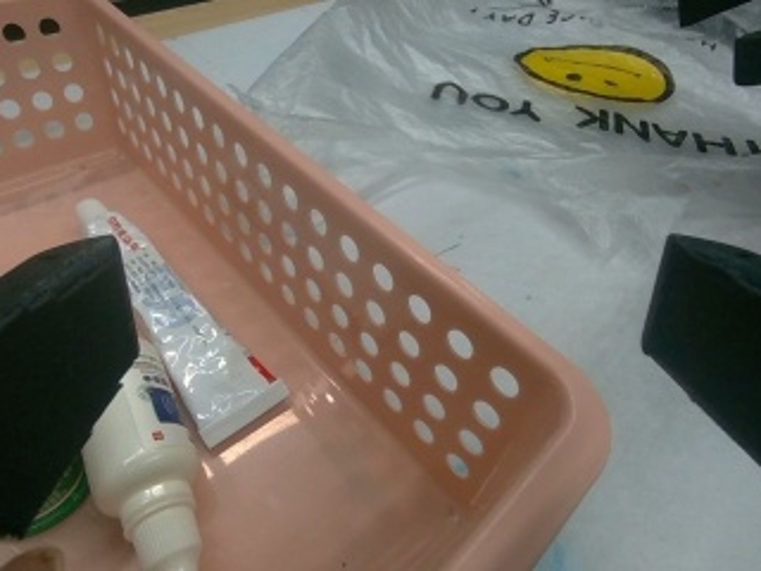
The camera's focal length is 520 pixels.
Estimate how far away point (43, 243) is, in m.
0.240
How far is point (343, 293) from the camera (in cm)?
17.0
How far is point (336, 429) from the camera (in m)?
0.189
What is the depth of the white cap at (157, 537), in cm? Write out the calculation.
Physical span: about 1.9 cm
Opposite edges: (131, 537), (200, 537)
Span in the image = 200 - 131 = 69 px
Depth = focal length * physical span / span in the image = 520 * 1.9 / 69 = 14.3 cm
